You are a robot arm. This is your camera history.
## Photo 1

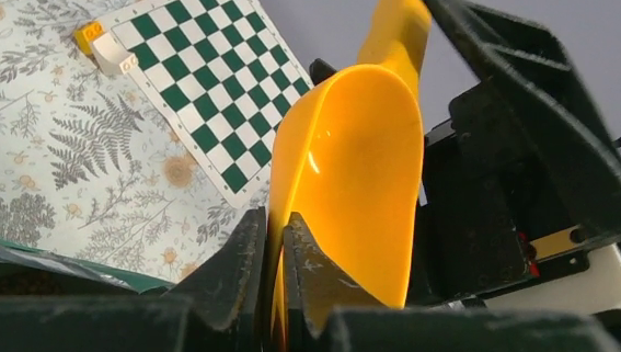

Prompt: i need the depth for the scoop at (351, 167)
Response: 19.6 cm

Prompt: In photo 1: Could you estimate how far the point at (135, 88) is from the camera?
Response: 64.0 cm

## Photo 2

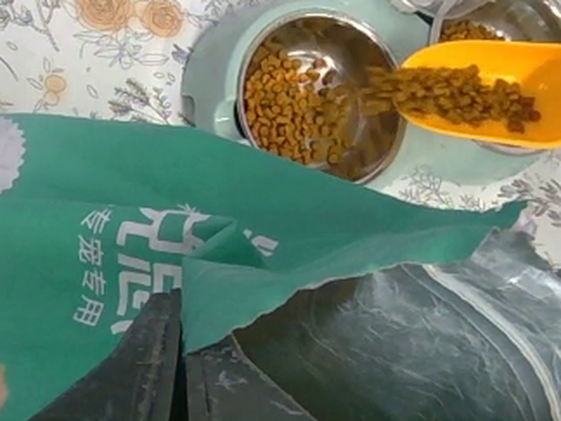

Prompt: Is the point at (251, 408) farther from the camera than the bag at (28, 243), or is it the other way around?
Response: the bag at (28, 243)

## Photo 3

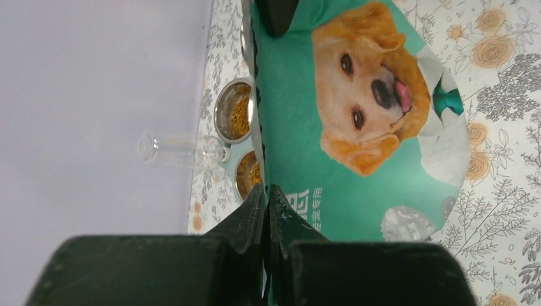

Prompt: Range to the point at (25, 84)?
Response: 47.1 cm

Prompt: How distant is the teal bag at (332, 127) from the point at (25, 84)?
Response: 56.3 cm

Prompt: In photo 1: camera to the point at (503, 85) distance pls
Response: 18.3 cm

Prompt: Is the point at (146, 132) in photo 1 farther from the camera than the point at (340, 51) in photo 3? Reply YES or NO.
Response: YES

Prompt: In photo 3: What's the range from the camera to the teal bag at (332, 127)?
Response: 17.1 cm

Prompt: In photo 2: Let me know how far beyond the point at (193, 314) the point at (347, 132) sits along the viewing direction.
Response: 39.1 cm

